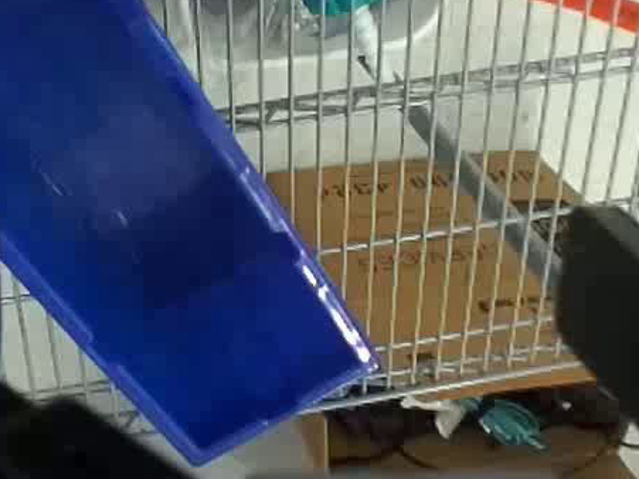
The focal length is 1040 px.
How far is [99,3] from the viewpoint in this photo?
23.22 inches

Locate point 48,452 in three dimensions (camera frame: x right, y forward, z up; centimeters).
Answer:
(-2.4, 9.2, -1.9)

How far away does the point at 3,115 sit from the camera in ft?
2.008

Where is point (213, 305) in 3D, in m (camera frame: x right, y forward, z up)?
(-0.072, 0.705, -0.044)

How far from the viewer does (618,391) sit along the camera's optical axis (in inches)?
6.32

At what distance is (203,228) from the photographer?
2.263 ft

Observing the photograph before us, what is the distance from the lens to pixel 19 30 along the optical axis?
1.931 feet

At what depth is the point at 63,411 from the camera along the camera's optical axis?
3.88 inches

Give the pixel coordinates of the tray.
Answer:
[98,153]

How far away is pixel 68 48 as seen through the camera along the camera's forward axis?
60.3cm

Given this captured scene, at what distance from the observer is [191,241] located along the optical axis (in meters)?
0.695
